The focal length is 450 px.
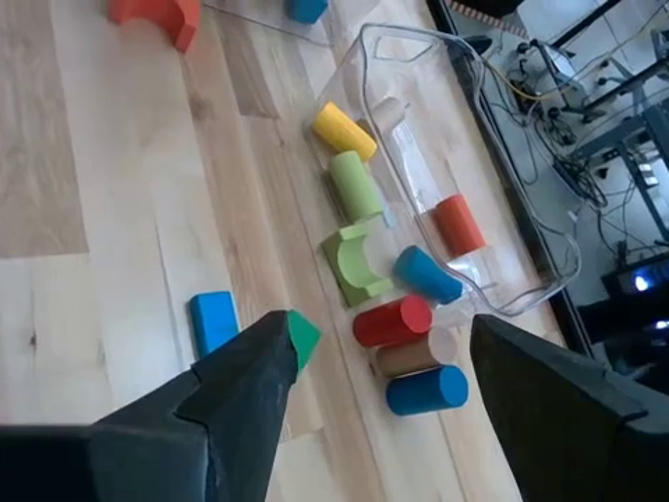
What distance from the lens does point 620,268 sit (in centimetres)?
270.7

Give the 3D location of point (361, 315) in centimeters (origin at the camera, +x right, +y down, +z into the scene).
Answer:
(2.3, 5.3, 36.7)

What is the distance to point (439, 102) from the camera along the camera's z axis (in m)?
0.580

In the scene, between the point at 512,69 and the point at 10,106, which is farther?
the point at 512,69

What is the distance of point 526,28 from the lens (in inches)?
129.55

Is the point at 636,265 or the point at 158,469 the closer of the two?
the point at 158,469

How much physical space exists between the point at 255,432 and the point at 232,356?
14mm

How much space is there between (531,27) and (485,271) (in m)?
3.487

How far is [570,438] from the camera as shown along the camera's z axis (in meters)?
0.068

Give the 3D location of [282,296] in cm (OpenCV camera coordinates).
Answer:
(-3.9, 3.4, 34.3)

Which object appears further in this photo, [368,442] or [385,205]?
[385,205]

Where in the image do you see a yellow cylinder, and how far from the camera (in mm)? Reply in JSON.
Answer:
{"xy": [344, 128], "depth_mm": 407}

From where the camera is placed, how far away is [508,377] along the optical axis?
3.42 inches

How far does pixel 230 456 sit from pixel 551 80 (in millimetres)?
3496

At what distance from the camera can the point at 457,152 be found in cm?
56.1

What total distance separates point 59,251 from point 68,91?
11.7cm

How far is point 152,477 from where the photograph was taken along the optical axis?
0.043 metres

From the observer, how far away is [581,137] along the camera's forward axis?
3060mm
